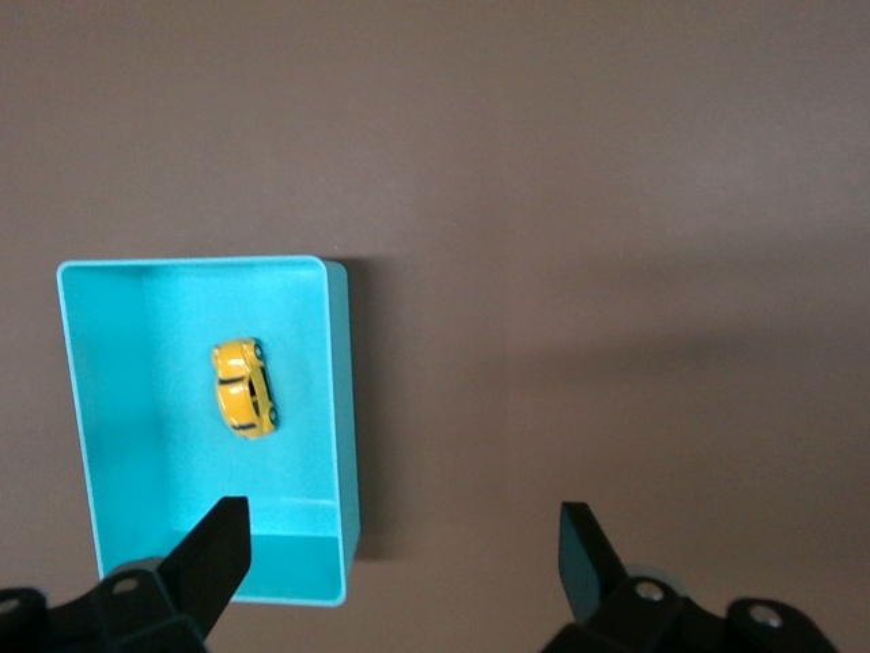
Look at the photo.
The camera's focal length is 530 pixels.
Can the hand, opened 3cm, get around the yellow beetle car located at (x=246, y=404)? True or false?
False

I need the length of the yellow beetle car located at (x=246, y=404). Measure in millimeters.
Roughly 101mm

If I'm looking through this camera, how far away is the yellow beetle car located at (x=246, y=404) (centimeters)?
Roughly 52.8cm

